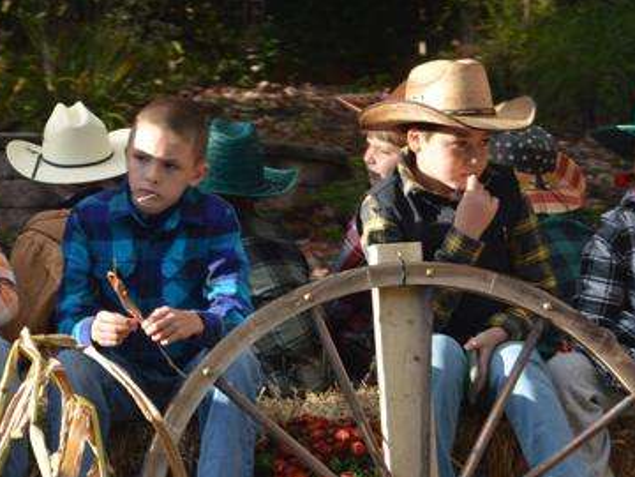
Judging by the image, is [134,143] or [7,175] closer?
[134,143]

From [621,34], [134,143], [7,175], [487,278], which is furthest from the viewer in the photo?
[621,34]

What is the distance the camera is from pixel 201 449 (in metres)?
9.71

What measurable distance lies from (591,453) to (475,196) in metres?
0.79

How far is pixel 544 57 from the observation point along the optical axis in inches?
907

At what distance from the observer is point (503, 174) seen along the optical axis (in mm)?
10907

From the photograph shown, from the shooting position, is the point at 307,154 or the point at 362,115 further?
the point at 307,154

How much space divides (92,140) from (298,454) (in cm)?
391

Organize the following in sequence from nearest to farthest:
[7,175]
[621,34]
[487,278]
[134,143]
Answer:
[487,278] → [134,143] → [7,175] → [621,34]

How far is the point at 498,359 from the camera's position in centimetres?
1015

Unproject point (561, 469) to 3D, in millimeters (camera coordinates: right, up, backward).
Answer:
(620, -585, -9650)

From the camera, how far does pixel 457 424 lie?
10.3 meters

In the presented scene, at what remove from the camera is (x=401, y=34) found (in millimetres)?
27152

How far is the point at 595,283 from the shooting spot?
10.7m

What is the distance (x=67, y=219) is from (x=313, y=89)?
1428 cm

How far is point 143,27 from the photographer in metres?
24.5

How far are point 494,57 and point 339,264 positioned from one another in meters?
12.8

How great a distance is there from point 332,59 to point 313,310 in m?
18.0

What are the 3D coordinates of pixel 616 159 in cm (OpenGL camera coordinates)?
(176, 46, -2241)

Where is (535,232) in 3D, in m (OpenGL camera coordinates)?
(0.62, 0.02, -10.76)

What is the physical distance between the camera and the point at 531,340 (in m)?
8.93

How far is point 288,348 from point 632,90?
11418 mm
